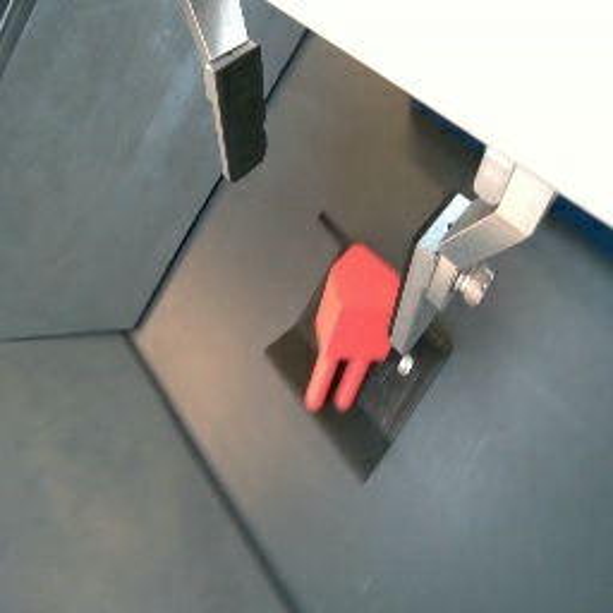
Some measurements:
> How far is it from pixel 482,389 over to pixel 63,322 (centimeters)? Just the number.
43.6
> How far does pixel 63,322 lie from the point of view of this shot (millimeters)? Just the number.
423
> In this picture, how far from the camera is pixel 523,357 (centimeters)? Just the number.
29.2
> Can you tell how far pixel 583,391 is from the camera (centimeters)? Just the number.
27.5
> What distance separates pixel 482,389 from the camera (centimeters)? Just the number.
30.1
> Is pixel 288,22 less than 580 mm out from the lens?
Yes.
